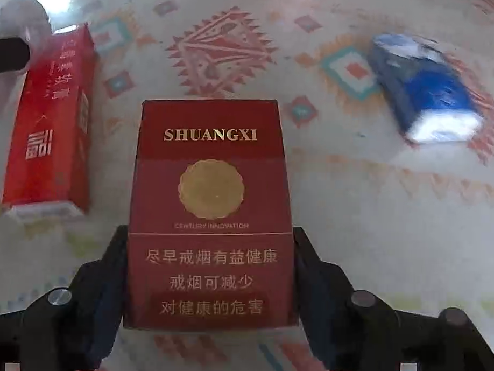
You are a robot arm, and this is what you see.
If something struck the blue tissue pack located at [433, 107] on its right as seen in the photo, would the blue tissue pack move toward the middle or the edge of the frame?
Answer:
the middle
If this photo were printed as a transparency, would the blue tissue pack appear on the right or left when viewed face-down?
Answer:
left
